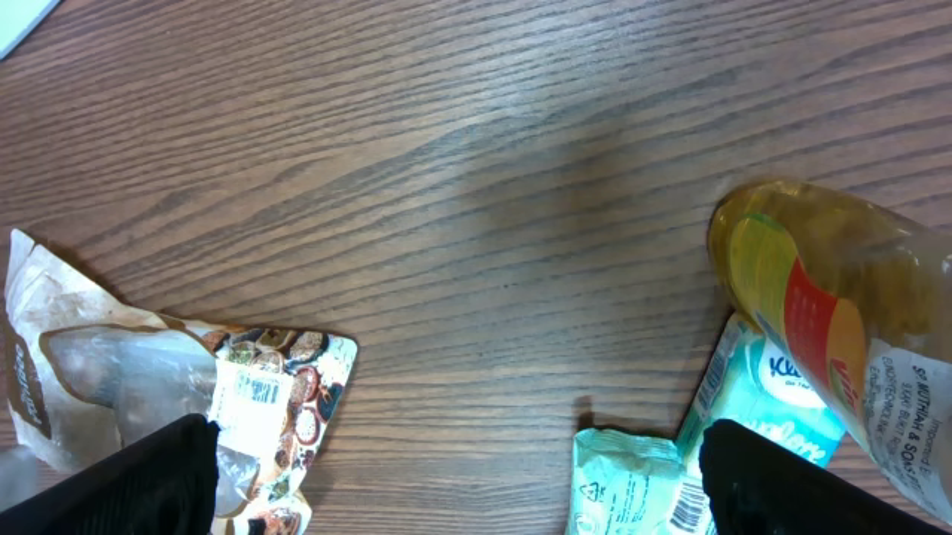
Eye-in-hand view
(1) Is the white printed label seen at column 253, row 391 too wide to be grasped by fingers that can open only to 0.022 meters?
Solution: Yes
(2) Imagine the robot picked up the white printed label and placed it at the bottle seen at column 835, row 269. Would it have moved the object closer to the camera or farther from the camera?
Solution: closer
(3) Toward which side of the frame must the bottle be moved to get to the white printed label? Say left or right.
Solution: left
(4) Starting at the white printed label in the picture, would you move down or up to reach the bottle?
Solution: up
